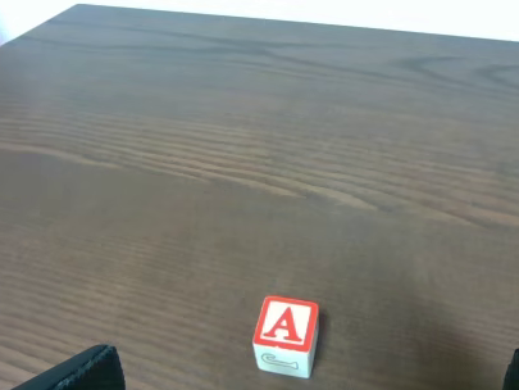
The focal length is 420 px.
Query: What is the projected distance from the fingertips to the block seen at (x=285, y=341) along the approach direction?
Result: 9.3 centimetres
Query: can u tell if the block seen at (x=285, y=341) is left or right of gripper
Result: left
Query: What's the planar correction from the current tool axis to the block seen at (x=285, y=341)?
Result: left: 1.2 centimetres, down: 7.6 centimetres
